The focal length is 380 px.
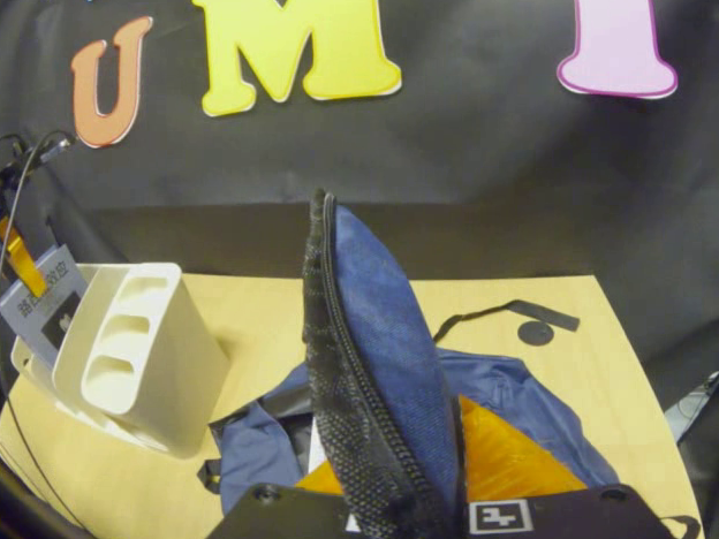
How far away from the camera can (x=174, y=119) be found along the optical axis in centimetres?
58.9

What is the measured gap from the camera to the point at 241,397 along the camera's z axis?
500 millimetres

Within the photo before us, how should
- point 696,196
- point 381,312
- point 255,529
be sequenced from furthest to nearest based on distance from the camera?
point 696,196, point 381,312, point 255,529

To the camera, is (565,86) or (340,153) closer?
(565,86)

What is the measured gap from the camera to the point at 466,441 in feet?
0.34

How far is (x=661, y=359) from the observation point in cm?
65.8

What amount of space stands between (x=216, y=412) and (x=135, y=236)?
1.622 feet

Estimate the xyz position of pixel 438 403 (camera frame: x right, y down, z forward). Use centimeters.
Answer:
(1.9, 3.9, 9.0)

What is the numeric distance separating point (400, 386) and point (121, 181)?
0.81m

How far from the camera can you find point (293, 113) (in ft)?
1.78

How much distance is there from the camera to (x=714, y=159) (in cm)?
38.9

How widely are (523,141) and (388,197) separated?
0.746ft

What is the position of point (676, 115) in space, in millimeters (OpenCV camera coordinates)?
(458, -271, 376)

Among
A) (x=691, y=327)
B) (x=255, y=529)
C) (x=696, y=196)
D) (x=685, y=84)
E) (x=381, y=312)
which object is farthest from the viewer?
(x=691, y=327)

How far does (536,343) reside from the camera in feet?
1.67

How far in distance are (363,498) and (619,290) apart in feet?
2.38

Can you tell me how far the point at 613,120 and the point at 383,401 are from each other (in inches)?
22.16

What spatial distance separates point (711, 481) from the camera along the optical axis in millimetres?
470

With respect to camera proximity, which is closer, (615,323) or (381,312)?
(381,312)

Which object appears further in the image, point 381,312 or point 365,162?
point 365,162

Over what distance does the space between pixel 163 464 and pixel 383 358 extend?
496 mm

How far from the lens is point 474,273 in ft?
2.16

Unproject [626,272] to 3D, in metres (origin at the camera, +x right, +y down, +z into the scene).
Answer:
(0.483, 0.006, 0.571)
